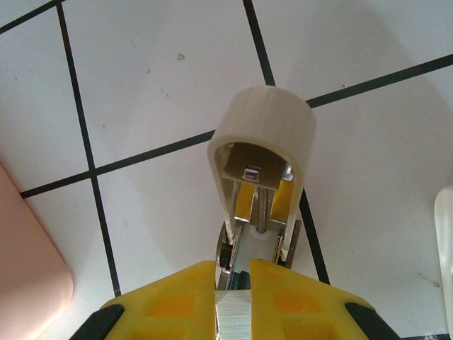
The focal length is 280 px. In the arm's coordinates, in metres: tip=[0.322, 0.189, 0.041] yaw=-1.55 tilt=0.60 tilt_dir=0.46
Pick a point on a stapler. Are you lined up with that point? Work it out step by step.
Stapler: at (265, 127)
Where the gripper would land, going straight down: (237, 271)
Error right in the image: about 0.018 m
Error up in the image: about 0.041 m
Image right, in the arm's axes = (cos(yaw), sin(yaw)) = (cos(-1.55), sin(-1.55)) = (0.021, -1.000)
Image up, in the arm's axes = (-sin(yaw), cos(yaw)) = (1.000, 0.021)
Move = error right * image right + error up * image up = 0.018 * (0.021, -1.000) + 0.041 * (1.000, 0.021) = (0.041, -0.017) m
New position = tip + move = (0.322, 0.189) + (0.041, -0.017) = (0.363, 0.172) m
Distance to move = sqrt(0.041^2 + (-0.017)^2) = 0.044 m
Lined up (within 0.02 m)? 0.044 >= 0.02, so no
